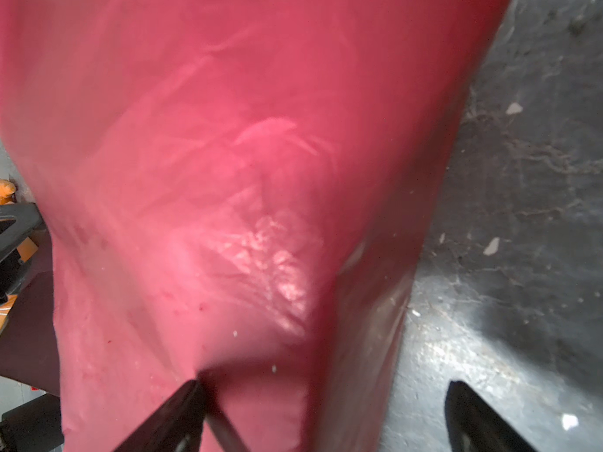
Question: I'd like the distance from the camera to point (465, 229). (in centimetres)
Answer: 10.7 cm

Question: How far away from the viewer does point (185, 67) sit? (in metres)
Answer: 0.065 m

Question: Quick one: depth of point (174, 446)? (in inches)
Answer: 3.1 in

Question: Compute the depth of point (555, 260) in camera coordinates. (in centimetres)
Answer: 9.1 cm

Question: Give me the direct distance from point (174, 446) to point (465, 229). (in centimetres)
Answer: 11.2 cm

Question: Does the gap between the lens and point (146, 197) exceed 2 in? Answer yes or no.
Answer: yes

